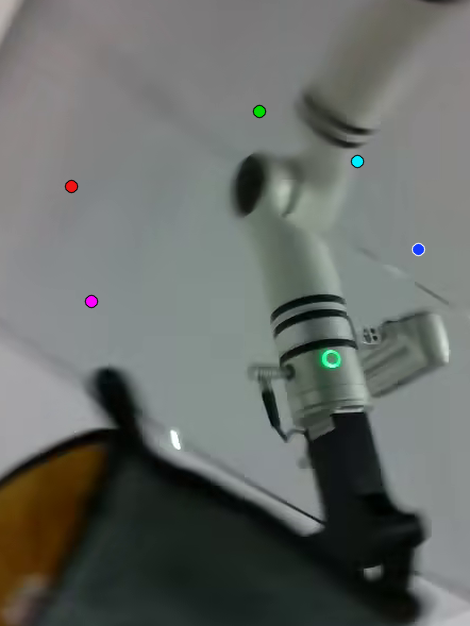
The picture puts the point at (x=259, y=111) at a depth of 29 inches.
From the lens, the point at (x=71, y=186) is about 31 inches away.
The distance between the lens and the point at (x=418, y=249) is 32 inches.
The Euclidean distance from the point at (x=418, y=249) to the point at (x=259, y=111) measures 10 inches.
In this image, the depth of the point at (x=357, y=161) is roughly 30 inches.
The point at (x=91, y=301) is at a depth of 33 inches.
